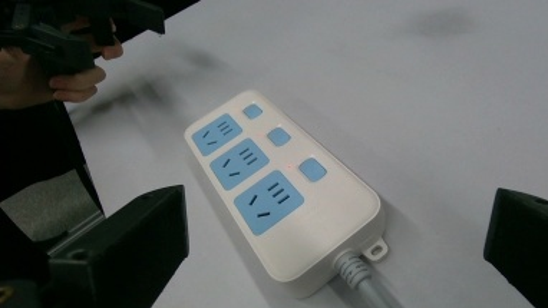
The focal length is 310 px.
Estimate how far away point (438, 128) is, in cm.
21.9
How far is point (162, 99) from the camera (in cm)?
35.7
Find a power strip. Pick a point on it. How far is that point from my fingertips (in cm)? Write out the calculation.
Where the fingertips would meet: at (328, 189), depth ≈ 11.2 cm
Power strip: at (304, 209), depth ≈ 17.2 cm
Forward = object depth - fingertip depth = 17.2 - 11.2 = 6.0 cm
Right of the fingertips ≈ -0.8 cm
Down from the fingertips ≈ 1.5 cm
Straight-line distance = √(forward² + right² + down²) = √(6.0² + (-0.8)² + 1.5²) = 6.2 cm
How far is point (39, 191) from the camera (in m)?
1.51
